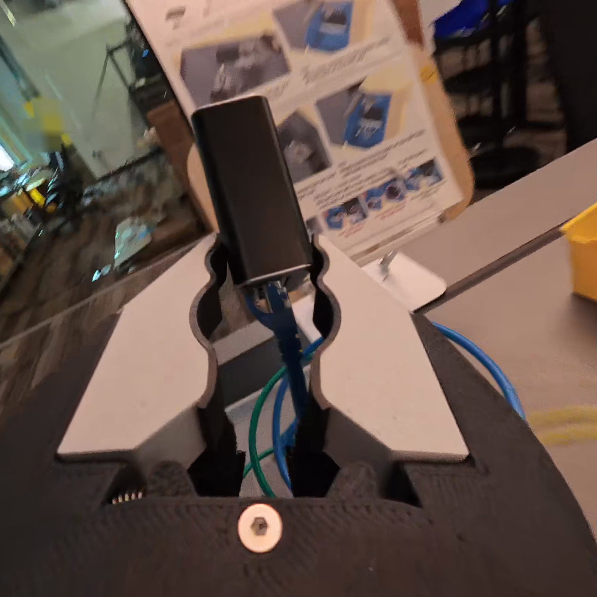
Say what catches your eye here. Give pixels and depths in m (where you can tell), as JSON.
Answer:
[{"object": "small black switch", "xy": [247, 184], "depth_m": 0.120}, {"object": "light blue cord", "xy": [488, 360]}, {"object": "green cord", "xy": [256, 416]}, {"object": "grey table", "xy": [593, 521]}, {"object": "white stand", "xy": [312, 98], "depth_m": 0.431}, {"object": "dark blue ethernet cord", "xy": [289, 350]}]

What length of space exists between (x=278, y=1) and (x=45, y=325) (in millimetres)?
2988

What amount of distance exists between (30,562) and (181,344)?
0.144ft

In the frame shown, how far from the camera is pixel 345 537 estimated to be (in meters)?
0.052

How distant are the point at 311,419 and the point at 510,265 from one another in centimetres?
60.2

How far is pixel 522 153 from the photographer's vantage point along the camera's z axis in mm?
2054

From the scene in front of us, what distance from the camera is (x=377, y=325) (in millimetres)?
92

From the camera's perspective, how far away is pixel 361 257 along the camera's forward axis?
18.81 inches

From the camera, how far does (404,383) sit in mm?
78

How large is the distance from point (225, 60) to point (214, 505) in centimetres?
47.5

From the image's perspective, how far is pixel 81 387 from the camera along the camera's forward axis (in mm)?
73

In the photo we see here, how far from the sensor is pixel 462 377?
8.1cm

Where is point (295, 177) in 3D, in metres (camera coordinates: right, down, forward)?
(-0.005, -0.151, 0.446)

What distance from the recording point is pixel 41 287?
329.4 centimetres

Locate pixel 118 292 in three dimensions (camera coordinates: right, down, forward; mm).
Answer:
(-1352, -54, 2658)
